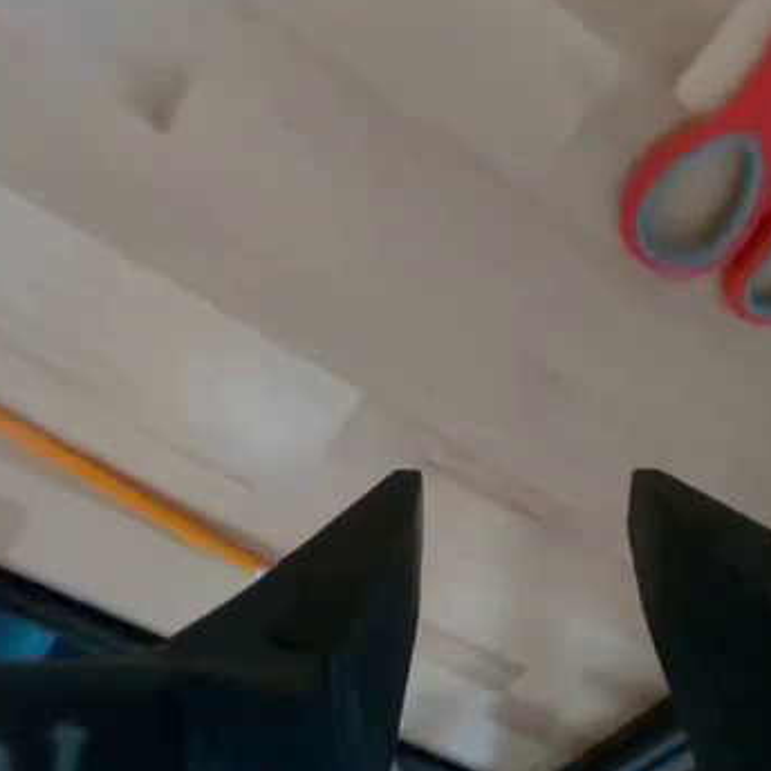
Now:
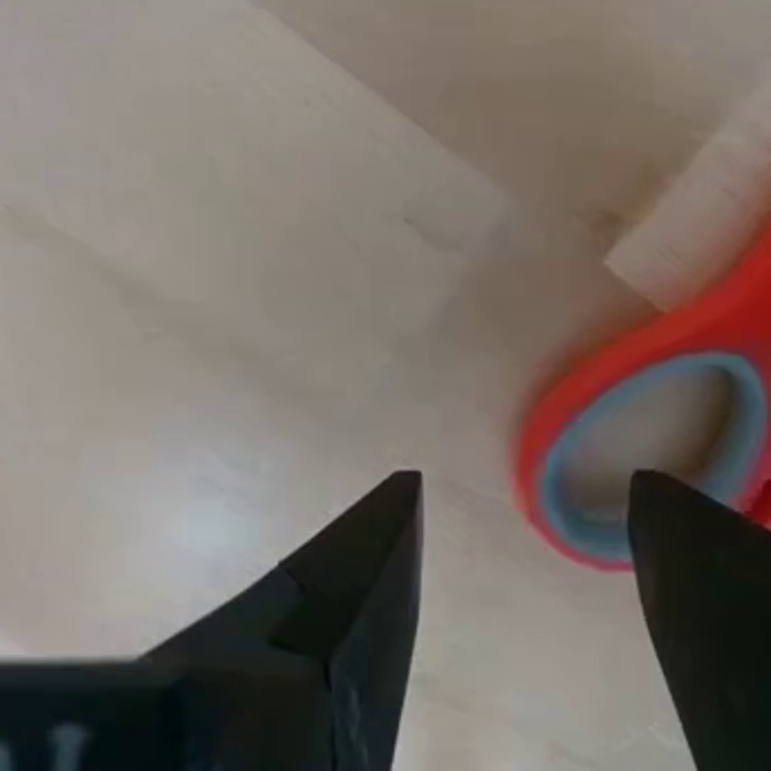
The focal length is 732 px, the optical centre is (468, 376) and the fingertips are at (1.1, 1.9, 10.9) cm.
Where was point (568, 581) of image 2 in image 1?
[649, 295]
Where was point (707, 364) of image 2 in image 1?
[731, 142]
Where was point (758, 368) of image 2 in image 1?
[759, 143]
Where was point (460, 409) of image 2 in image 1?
[587, 184]
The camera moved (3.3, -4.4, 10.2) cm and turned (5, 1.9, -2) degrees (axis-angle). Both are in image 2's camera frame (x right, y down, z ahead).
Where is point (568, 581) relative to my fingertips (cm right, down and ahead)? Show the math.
Match in image 1: (649, 295)
Lens distortion: small
Without the rotation = (649, 295) rotated by (-5, -1.9, 2) degrees = (624, 365)
Parallax in y = 365 − 581 = -216 px
Pixels from centre = 365 − 376 = -11 px
Depth = (focal length × move down − pixels from centre × move ahead) / parallax = (732 × (-4.4) − (-11) × 10.2) / (-216) = (-3220.8 − (-112.2)) / (-216) = -3108.6 / (-216) = 14.4 cm
Right of the camera = (x − centre x) × depth / focal length = (568 − 468) × 14.4 / 732 = 2.0 cm
Down from the camera = (y − centre y) × depth / focal length = (581 − 376) × 14.4 / 732 = 4.0 cm
Offset = (right, down, depth) − fingertips = (2.0, 4.0, 14.4) − (1.1, 1.9, 10.9) = (0.9, 2.1, 3.5) cm
Would the fingertips close on that exact spot? no
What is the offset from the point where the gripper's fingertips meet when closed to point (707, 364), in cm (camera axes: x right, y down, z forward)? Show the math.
Match in image 1: (731, 142)
Lens distortion: small
Without the rotation = (731, 142) rotated by (-5, -1.9, 2) degrees = (705, 221)
Parallax in y = 221 − 364 = -143 px
Pixels from centre = 221 − 376 = -155 px
Depth = (focal length × move down − pixels from centre × move ahead) / parallax = (732 × (-4.4) − (-155) × 10.2) / (-143) = (-3220.8 − (-1581)) / (-143) = -1639.8 / (-143) = 11.5 cm
Right of the camera = (x − centre x) × depth / focal length = (707 − 468) × 11.5 / 732 = 3.8 cm
Down from the camera = (y − centre y) × depth / focal length = (364 − 376) × 11.5 / 732 = -0.2 cm
Offset = (right, down, depth) − fingertips = (3.8, -0.2, 11.5) − (1.1, 1.9, 10.9) = (2.7, -2.1, 0.6) cm
Would the fingertips close on that exact spot? maybe
